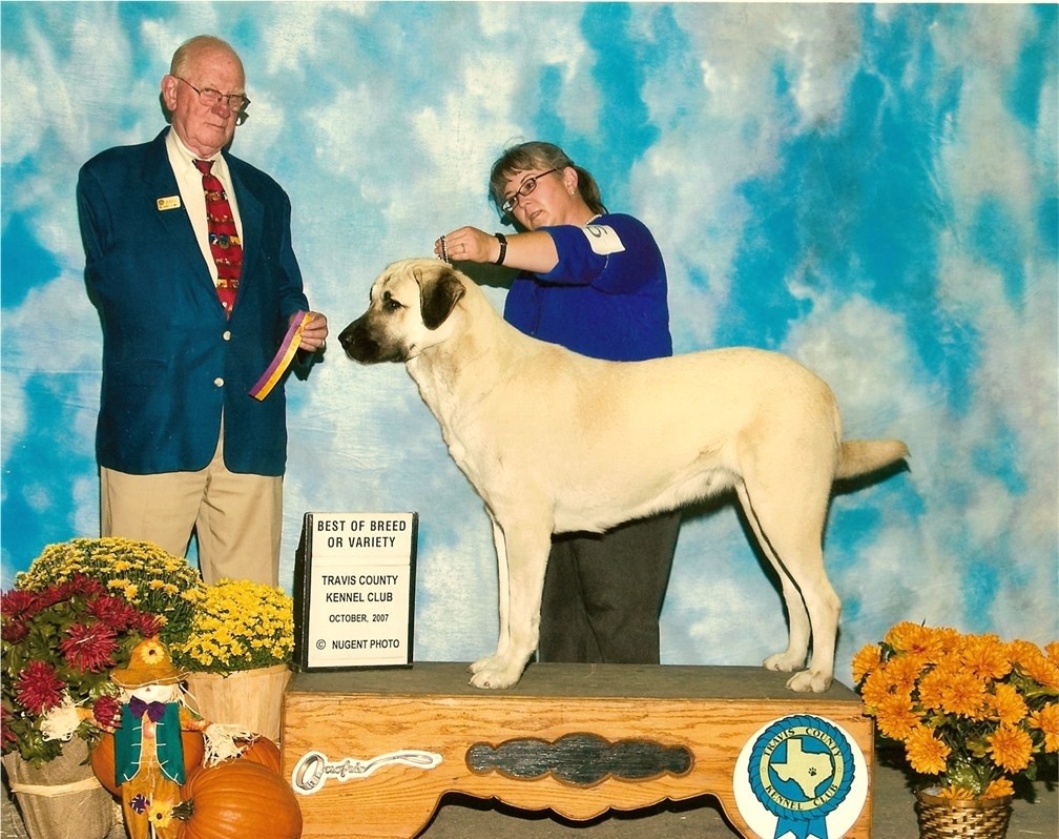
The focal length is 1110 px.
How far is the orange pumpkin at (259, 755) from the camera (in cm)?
383.8
